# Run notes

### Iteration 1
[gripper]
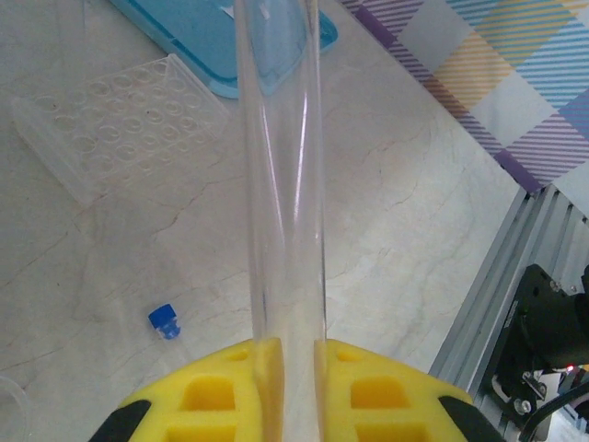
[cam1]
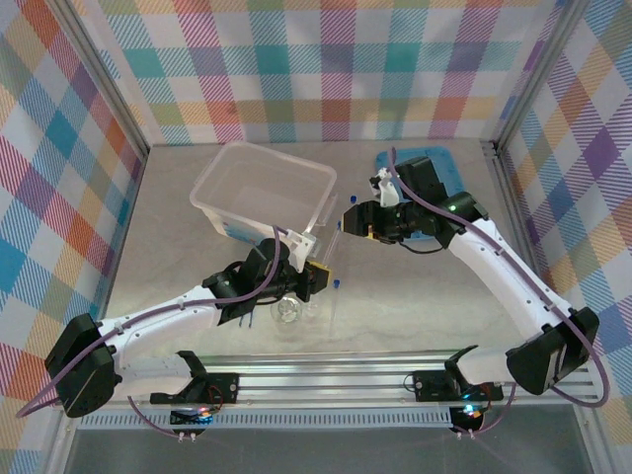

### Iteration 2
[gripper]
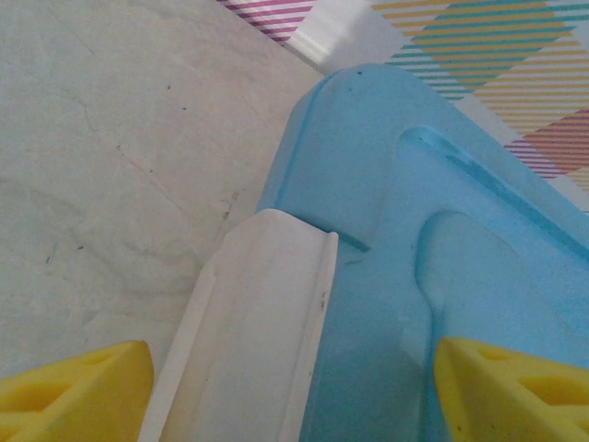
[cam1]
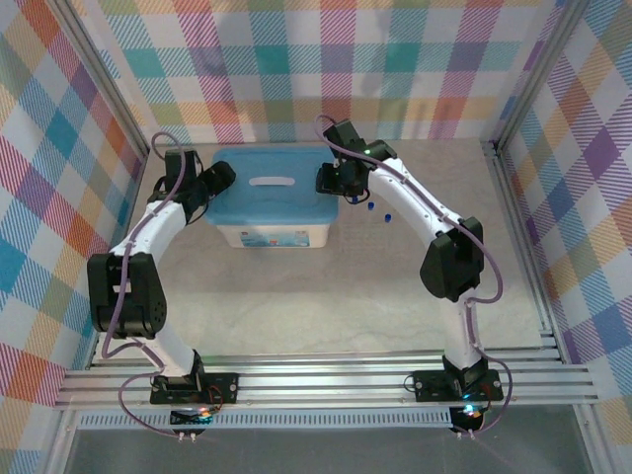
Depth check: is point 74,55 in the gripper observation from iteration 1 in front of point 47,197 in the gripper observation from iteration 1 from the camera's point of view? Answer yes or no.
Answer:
No
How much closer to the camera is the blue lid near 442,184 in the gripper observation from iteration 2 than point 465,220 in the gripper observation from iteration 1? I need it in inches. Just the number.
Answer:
11.8
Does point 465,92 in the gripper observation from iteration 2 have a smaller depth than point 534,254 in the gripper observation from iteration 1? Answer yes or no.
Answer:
Yes
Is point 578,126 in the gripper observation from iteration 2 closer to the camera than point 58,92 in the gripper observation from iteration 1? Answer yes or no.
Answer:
No
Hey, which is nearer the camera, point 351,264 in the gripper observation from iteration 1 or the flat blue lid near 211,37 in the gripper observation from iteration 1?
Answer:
point 351,264 in the gripper observation from iteration 1
